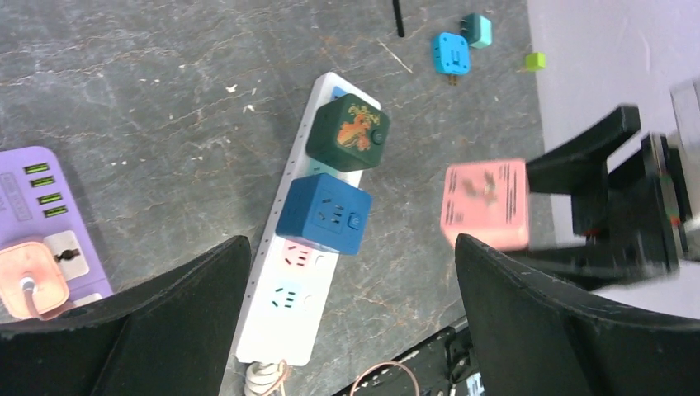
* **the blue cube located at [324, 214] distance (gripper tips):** 156 millimeters
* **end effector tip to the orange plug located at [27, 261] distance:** 194 millimeters
